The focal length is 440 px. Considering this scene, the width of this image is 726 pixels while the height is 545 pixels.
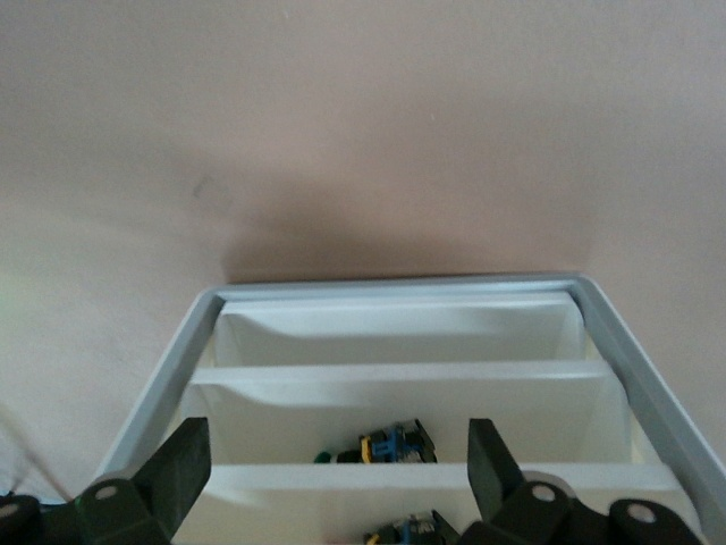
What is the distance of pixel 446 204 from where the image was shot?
0.291m

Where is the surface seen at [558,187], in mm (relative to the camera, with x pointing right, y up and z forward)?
(122, 57, 279)

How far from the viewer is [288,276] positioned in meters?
0.333

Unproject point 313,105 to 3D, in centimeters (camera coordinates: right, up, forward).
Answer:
(-3.1, 10.2, 25.9)

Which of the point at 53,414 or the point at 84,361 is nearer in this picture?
the point at 84,361

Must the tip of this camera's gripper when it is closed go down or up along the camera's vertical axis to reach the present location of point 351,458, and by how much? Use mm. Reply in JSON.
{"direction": "down", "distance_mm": 58}

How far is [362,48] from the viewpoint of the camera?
239 millimetres

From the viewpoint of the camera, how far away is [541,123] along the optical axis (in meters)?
0.257

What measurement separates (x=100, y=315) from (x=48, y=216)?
0.304 feet

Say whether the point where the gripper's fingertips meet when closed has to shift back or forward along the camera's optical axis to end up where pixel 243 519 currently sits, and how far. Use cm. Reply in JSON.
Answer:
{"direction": "forward", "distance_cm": 6.0}

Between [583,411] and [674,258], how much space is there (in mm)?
132

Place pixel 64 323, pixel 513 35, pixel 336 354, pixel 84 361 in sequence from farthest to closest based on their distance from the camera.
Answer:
pixel 84 361, pixel 64 323, pixel 336 354, pixel 513 35

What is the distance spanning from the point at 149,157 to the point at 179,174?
2.1 cm

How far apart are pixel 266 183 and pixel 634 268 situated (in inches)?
10.38

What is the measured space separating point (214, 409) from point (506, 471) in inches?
8.40

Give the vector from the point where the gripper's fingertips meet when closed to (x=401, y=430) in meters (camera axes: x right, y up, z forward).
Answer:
(0.033, -0.037, 0.120)

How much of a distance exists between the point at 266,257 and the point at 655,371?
0.255 m

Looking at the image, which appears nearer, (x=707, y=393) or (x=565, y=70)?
(x=565, y=70)

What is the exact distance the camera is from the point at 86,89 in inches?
10.24

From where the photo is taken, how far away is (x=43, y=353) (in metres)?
0.400

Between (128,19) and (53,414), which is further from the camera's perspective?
(53,414)

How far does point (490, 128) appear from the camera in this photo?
261mm

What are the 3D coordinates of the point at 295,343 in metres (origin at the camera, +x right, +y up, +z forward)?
(-0.054, -0.050, 0.334)

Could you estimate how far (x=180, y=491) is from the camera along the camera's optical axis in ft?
0.423

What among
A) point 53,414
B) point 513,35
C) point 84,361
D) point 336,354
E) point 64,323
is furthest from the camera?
point 53,414

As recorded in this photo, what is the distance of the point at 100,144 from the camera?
28.0 centimetres

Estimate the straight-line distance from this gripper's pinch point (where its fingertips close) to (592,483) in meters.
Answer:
0.121
